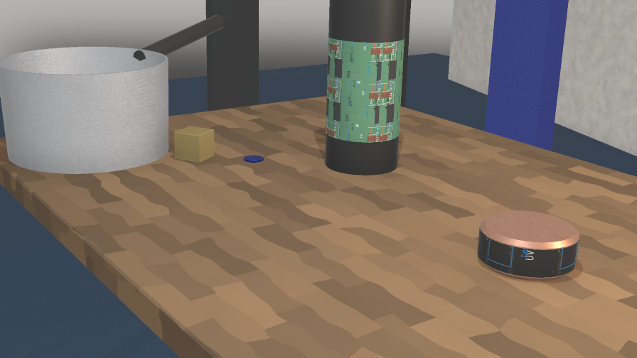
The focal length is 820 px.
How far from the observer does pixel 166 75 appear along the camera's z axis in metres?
0.999

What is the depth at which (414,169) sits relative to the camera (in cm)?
98.7

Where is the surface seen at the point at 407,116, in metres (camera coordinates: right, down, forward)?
(0.134, -0.094, 1.244)

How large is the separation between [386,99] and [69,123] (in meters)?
0.358

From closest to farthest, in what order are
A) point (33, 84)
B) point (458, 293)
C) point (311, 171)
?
point (458, 293) < point (33, 84) < point (311, 171)

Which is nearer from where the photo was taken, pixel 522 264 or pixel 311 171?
pixel 522 264

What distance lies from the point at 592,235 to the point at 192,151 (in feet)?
1.536

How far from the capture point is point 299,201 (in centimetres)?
86.8

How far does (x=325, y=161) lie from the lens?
0.998 metres

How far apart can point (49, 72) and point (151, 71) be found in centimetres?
19.4

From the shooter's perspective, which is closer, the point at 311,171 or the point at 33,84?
the point at 33,84

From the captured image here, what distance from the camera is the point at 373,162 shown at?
0.956 meters

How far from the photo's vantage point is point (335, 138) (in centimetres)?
96.2

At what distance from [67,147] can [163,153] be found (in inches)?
4.98

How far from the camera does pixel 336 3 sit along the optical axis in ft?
3.011

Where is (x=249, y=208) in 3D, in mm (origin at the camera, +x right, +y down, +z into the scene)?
(-71, 30, 843)

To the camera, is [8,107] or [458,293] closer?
[458,293]

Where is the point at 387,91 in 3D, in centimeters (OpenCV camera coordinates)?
(7.8, -9.9, 93.6)

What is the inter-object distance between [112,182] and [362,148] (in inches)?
11.20

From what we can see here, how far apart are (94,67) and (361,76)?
1.270 feet

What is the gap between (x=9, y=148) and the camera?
0.971 meters

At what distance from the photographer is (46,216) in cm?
84.4

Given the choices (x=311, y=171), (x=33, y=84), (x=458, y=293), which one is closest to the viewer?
(x=458, y=293)
